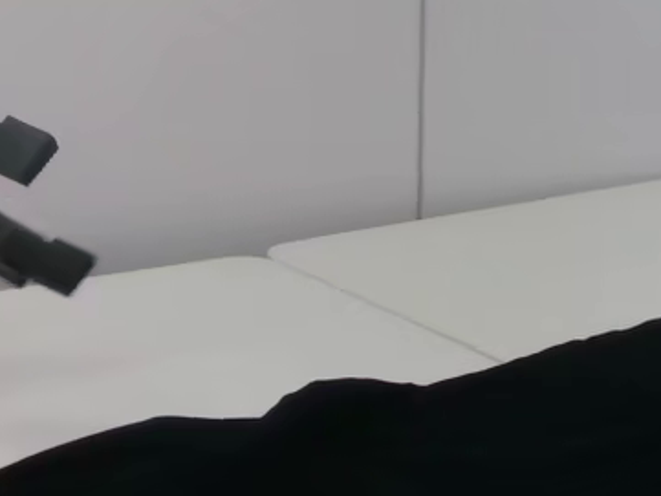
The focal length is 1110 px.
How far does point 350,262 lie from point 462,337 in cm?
18.7

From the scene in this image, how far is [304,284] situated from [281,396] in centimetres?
20.6

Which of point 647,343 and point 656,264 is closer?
point 647,343

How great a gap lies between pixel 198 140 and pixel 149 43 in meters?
0.08

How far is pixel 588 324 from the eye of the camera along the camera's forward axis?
687 mm

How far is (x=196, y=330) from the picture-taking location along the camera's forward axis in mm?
686

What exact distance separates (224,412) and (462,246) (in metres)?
0.36

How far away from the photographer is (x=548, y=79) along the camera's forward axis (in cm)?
101.1

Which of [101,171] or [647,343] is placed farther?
[101,171]

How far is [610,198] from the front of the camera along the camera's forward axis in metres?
1.04

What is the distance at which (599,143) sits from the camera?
1.06 m

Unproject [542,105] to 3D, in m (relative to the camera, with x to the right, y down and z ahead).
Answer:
(0.197, -0.133, 1.017)

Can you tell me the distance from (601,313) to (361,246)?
0.23 meters

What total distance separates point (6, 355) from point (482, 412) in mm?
278

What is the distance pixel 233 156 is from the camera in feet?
2.88

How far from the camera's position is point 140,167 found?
33.25 inches

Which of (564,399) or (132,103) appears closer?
(564,399)

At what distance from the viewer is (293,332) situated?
68.4 cm

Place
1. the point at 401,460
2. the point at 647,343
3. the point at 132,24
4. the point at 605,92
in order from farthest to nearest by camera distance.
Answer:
the point at 605,92, the point at 132,24, the point at 647,343, the point at 401,460

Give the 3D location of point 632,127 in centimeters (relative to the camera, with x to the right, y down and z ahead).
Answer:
(29.9, -12.0, 108.0)

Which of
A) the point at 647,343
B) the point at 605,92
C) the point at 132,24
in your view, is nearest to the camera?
the point at 647,343

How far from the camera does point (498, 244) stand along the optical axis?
88.2 cm

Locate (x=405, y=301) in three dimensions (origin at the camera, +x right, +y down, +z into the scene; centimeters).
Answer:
(5.0, 3.6, 73.9)
